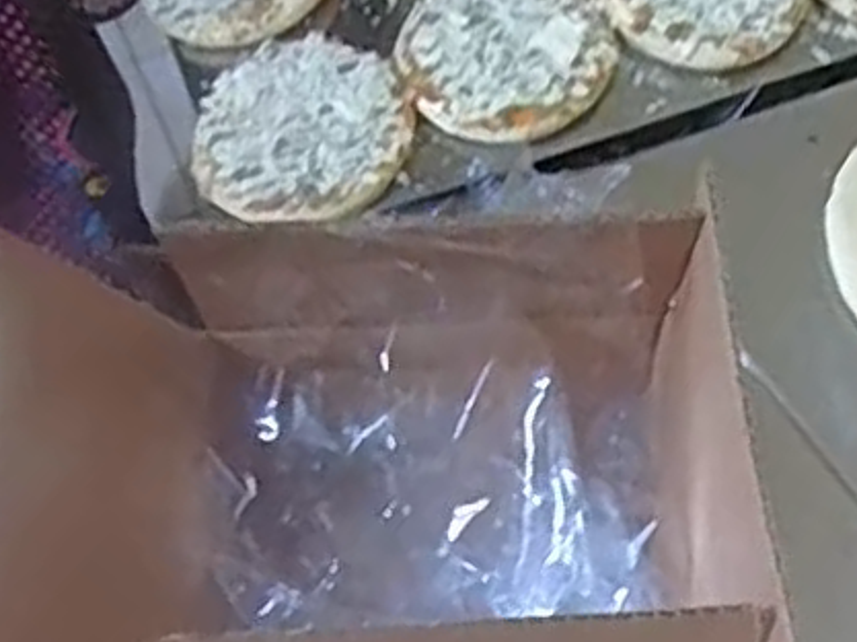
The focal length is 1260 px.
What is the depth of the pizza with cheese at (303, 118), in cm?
85.6
